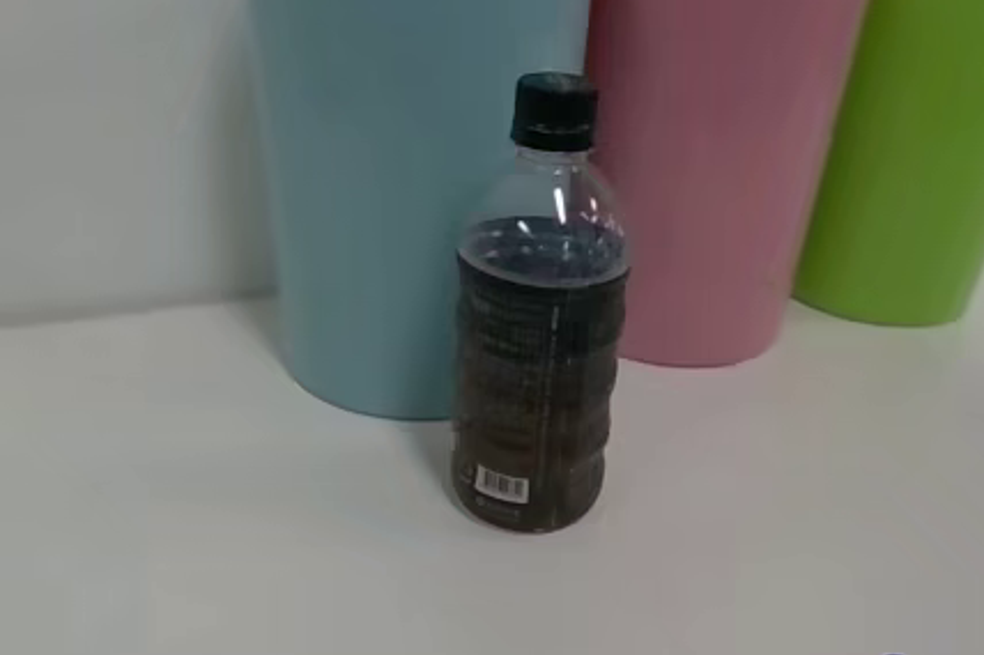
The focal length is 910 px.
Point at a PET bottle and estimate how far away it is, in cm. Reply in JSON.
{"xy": [536, 361], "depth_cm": 34.6}
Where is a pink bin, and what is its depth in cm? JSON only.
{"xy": [727, 122], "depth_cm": 45.0}
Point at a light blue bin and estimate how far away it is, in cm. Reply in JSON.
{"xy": [401, 134], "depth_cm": 38.1}
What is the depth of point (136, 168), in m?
0.495
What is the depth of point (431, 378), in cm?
45.1
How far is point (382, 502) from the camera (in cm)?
40.6
